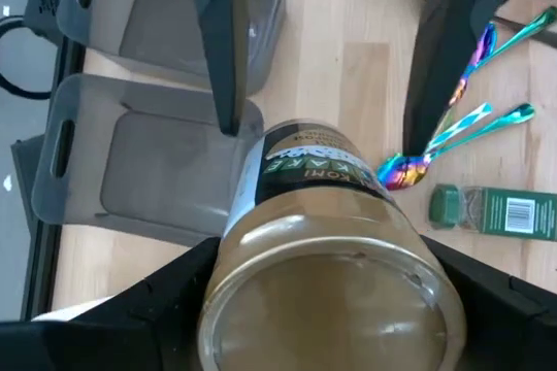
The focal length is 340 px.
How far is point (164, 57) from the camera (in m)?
0.376
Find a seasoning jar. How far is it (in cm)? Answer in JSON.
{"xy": [522, 214], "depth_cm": 28.4}
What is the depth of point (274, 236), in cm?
6.1
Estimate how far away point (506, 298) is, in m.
0.064
